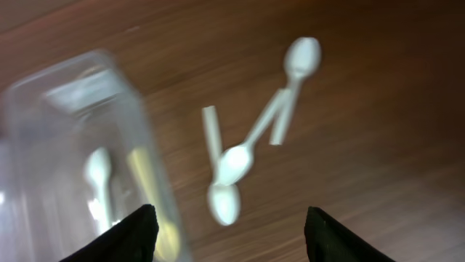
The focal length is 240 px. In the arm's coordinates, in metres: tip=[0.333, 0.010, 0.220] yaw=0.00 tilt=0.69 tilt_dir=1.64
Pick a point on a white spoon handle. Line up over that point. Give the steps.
White spoon handle: pixel (275, 102)
Where the gripper would land: (240, 199)
Offset right in the picture ≈ 0.051 m
Offset up in the picture ≈ 0.138 m
Picture right, in the arm's axes = (cos(yaw), sin(yaw)) = (cos(0.00), sin(0.00)) = (1.000, 0.000)
Picture up, in the arm's axes = (-sin(yaw), cos(yaw)) = (0.000, 1.000)
Move = offset right · picture right + offset up · picture up = 0.051 · (1.000, 0.000) + 0.138 · (0.000, 1.000) = (0.051, 0.138) m
Target = tip + move = (0.333, 0.010) + (0.051, 0.138) = (0.384, 0.148) m
Distance to move = √(0.051² + 0.138²) = 0.147 m
Lined up before the move (within 0.02 m)? 0.147 ≥ 0.02, so no
